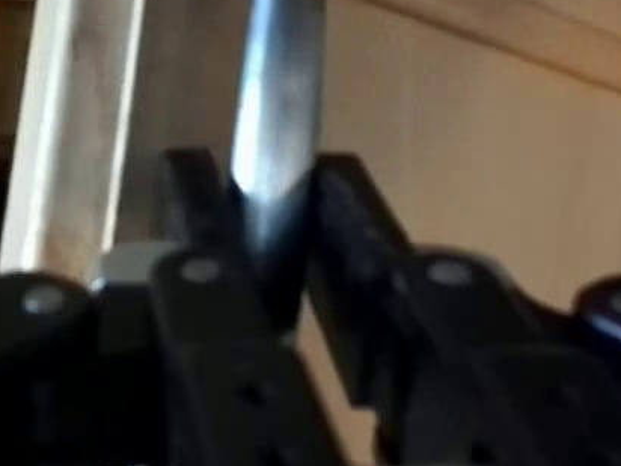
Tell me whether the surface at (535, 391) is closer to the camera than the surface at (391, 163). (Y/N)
Y
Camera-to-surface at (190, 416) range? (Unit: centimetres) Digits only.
9.6
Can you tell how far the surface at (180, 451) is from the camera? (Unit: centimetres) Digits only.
10.1
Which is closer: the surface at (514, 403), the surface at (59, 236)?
surface at (514, 403)
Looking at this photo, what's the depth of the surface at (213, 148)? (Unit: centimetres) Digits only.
18.3
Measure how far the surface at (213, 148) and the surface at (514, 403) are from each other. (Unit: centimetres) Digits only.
9.0
